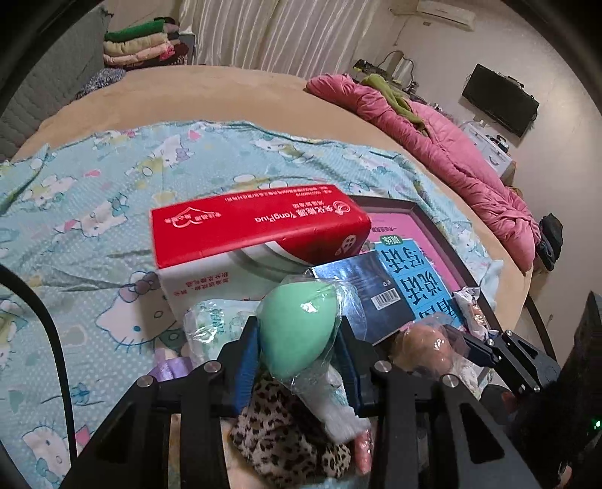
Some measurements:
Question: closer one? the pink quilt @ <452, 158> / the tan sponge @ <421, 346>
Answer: Of the pink quilt @ <452, 158> and the tan sponge @ <421, 346>, the shallower in depth is the tan sponge.

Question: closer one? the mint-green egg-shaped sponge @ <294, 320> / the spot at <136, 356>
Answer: Of the mint-green egg-shaped sponge @ <294, 320> and the spot at <136, 356>, the shallower in depth is the mint-green egg-shaped sponge @ <294, 320>.

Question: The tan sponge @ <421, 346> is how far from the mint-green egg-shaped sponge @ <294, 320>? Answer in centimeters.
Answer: Measured point to point, the mint-green egg-shaped sponge @ <294, 320> and the tan sponge @ <421, 346> are 9.8 centimeters apart.

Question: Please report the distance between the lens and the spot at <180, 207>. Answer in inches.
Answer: Seen from the camera, the spot at <180, 207> lies at a depth of 5.9 inches.

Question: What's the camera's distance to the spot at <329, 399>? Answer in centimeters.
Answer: The camera is separated from the spot at <329, 399> by 11.3 centimeters.

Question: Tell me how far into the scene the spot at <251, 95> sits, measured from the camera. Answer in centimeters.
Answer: The range from the camera to the spot at <251, 95> is 64.3 centimeters.

